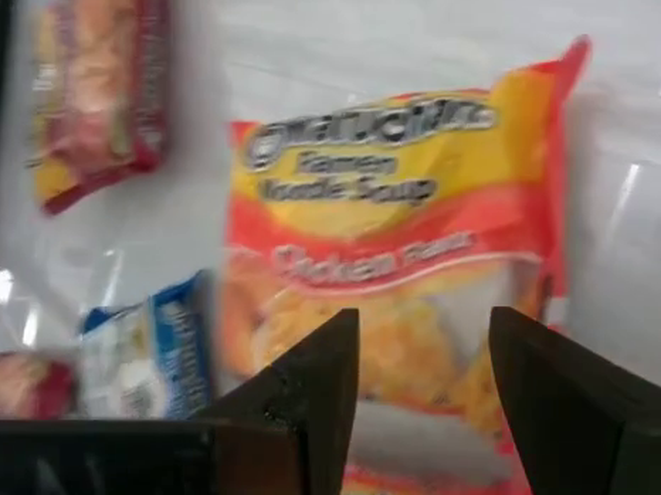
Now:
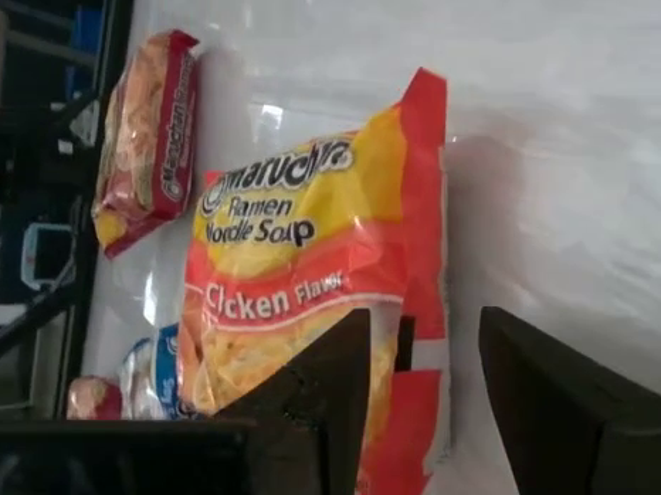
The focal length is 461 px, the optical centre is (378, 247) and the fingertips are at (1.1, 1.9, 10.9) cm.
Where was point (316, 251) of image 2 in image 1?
[435, 211]
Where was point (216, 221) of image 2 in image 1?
[282, 177]
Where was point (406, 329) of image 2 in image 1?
[547, 287]
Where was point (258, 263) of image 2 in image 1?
[355, 223]
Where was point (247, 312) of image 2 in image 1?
[338, 275]
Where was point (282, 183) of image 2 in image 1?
[375, 139]
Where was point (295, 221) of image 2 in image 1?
[412, 181]
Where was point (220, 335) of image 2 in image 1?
[301, 299]
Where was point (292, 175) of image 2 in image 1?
[385, 131]
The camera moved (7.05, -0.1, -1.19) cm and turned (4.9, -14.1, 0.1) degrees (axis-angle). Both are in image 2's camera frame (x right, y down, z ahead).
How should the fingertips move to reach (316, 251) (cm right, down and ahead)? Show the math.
Match in image 1: (435, 211)
Lens distortion: small
Corrected for the turn = (435, 211) rotated by (-4.9, 14.1, -0.1) degrees = (556, 249)
Disparity in x = 556 - 316 = 240 px
Pixels from centre = 556 - 378 = 178 px
Depth = (focal length · move right - pixels from centre · move ahead) / disparity = (461 · 7.05 - 178 · (-1.19)) / 240 = (3250.05 - (-211.82)) / 240 = 3461.87 / 240 = 14.4 cm
Right of the camera = (x - centre x) · depth / focal length = (316 - 378) · 14.4 / 461 = -1.9 cm
Down from the camera = (y - centre y) · depth / focal length = (251 - 247) · 14.4 / 461 = 0.1 cm
From the fingertips = (right, down, depth) - fingertips = (-1.9, 0.1, 14.4) - (1.1, 1.9, 10.9) = (-3.0, -1.8, 3.5) cm
Would the fingertips close on that exact spot? no
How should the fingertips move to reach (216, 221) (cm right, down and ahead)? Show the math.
Match in image 1: (282, 177)
Lens distortion: small
Corrected for the turn = (282, 177) rotated by (-4.9, 14.1, -0.1) degrees = (397, 218)
Disparity in x = 397 - 216 = 181 px
Pixels from centre = 397 - 378 = 19 px
Depth = (focal length · move right - pixels from centre · move ahead) / disparity = (461 · 7.05 - 19 · (-1.19)) / 181 = (3250.05 - (-22.61)) / 181 = 3272.66 / 181 = 18.1 cm
Right of the camera = (x - centre x) · depth / focal length = (216 - 378) · 18.1 / 461 = -6.4 cm
Down from the camera = (y - centre y) · depth / focal length = (221 - 247) · 18.1 / 461 = -1.0 cm
From the fingertips = (right, down, depth) - fingertips = (-6.4, -1.0, 18.1) - (1.1, 1.9, 10.9) = (-7.5, -2.9, 7.2) cm
Would the fingertips close on that exact spot? no
